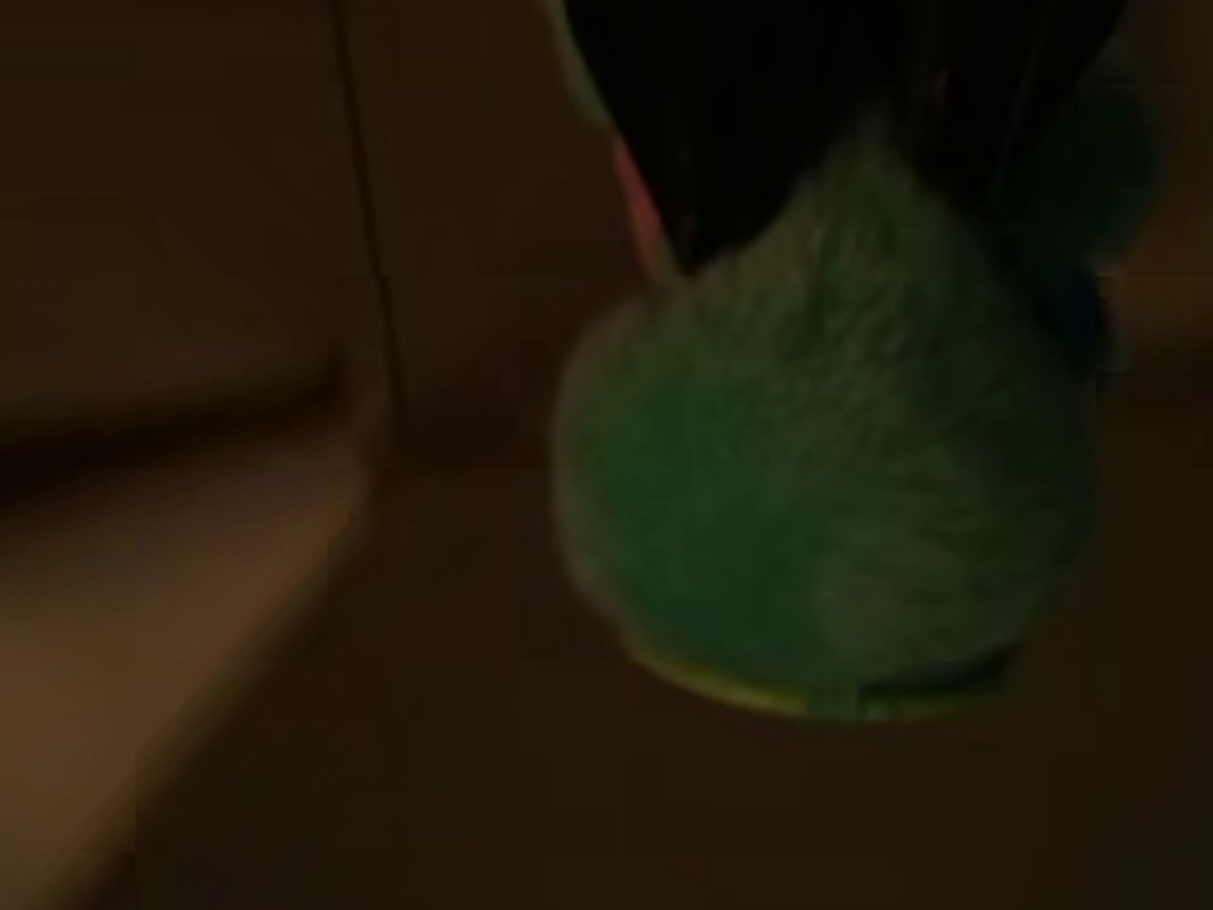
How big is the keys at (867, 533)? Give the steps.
Physical size ≈ 4.0 cm
Edges: (679, 282), (978, 681)
Size in the image = √((978 − 679)² + (681 − 282)²) = 499 px
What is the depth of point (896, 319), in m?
0.08
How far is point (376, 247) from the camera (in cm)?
70.8
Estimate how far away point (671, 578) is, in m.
0.10
